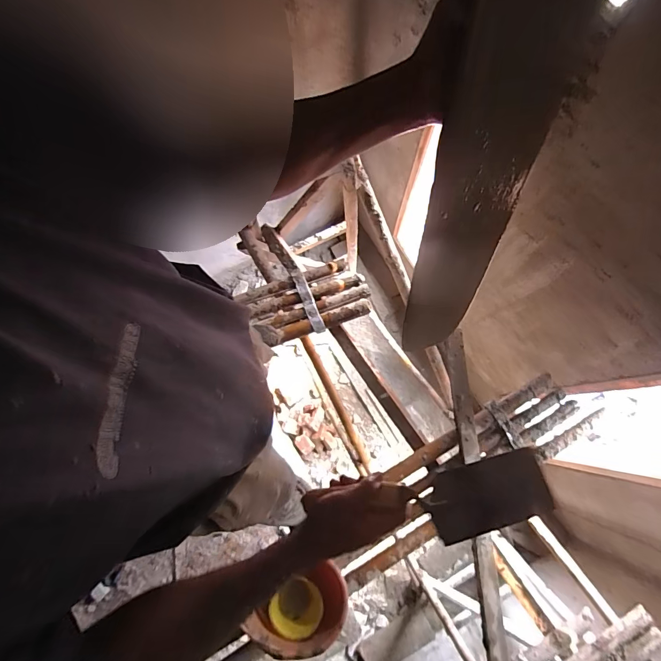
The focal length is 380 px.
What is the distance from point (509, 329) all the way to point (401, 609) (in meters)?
1.883

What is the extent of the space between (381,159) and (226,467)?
1886 mm

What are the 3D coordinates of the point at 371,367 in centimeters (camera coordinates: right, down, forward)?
(15.1, 13.5, 135.7)

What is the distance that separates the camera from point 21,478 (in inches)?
7.98

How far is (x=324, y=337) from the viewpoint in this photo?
2684 mm

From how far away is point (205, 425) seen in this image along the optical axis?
381 mm

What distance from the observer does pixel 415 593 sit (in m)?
2.385

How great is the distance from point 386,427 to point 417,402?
0.317 meters

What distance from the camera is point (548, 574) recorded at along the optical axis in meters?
2.105

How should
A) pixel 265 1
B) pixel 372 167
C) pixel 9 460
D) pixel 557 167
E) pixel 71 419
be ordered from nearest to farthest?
pixel 9 460 → pixel 71 419 → pixel 557 167 → pixel 265 1 → pixel 372 167

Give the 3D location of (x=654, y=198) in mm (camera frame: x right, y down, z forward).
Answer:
(806, -326, 909)

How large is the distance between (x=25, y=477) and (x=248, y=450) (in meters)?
0.259

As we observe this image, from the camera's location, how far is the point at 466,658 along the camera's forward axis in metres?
1.327

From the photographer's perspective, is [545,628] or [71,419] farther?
[545,628]

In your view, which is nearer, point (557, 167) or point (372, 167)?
point (557, 167)

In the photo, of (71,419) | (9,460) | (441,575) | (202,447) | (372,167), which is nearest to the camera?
(9,460)

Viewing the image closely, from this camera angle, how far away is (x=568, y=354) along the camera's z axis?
5.012ft

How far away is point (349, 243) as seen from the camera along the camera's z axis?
1811 mm

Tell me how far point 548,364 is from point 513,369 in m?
0.267

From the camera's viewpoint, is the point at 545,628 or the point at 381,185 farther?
the point at 381,185

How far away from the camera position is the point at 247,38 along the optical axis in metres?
1.427

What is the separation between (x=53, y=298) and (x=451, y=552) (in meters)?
2.722

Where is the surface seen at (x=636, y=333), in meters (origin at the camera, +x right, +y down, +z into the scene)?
(0.979, 0.011, 1.174)
